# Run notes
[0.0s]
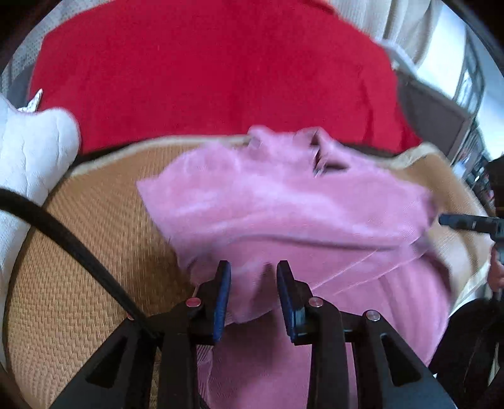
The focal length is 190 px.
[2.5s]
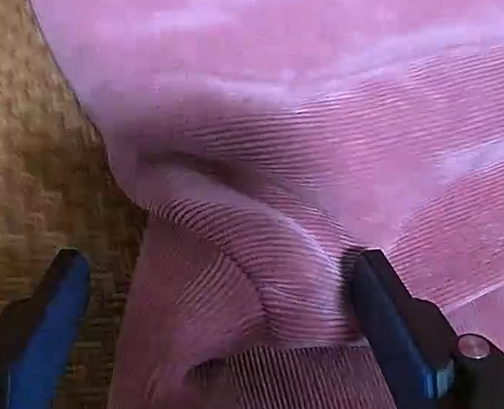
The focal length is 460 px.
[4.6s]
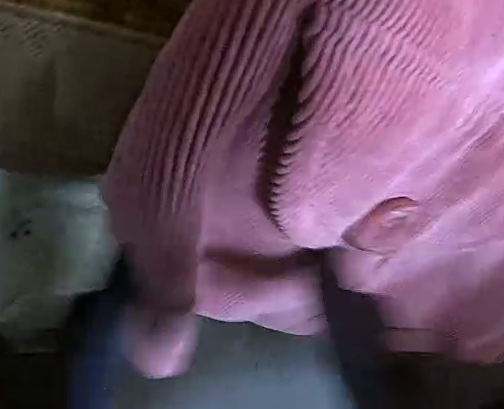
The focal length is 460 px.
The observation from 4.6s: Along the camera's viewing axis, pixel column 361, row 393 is 8cm out.
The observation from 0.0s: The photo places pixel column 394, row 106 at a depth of 47cm.
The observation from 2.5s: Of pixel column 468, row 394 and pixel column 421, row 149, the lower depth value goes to pixel column 468, row 394.
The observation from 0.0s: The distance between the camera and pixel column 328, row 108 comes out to 39cm.
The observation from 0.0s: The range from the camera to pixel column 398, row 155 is 53cm.
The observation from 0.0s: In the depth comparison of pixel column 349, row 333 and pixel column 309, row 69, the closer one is pixel column 349, row 333.
